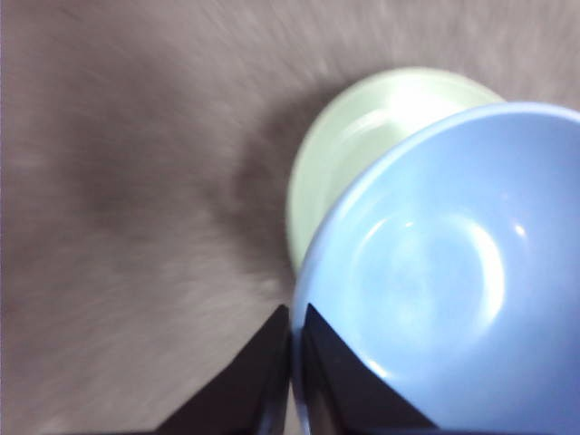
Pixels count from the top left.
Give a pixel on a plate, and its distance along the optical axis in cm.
(363, 144), 27 centimeters
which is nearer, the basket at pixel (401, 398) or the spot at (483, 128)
Not in view.
